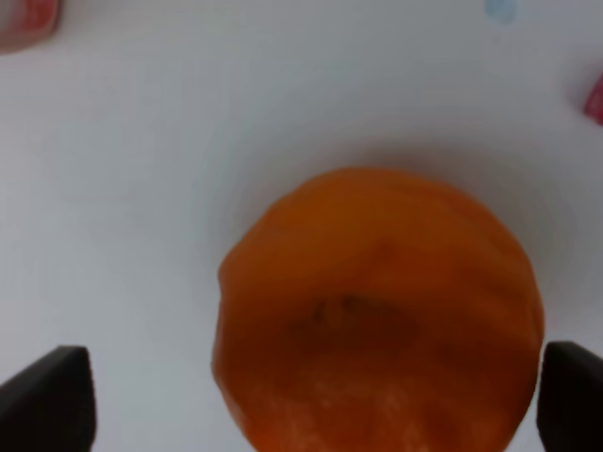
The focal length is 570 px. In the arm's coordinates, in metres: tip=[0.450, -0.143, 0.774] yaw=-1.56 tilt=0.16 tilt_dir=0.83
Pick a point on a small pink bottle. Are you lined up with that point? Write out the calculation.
Small pink bottle: pixel (28, 21)
Spot straight below the gripper: (323, 376)
Gap right in the image ~ -0.073 m
Gap up in the image ~ 0.073 m
Image right, in the arm's axes = (cos(yaw), sin(yaw)) = (cos(-1.56), sin(-1.56)) = (0.011, -1.000)
Image up, in the arm's axes = (-sin(yaw), cos(yaw)) = (1.000, 0.011)
Move = gap right * image right + gap up * image up = -0.073 * (0.011, -1.000) + 0.073 * (1.000, 0.011) = (0.072, 0.074) m
Target = tip + move = (0.450, -0.143) + (0.072, 0.074) = (0.522, -0.069) m
Length of the move = sqrt(0.072**2 + 0.074**2) = 0.103 m
Lined up (within 0.02 m)? 0.103 >= 0.02, so no
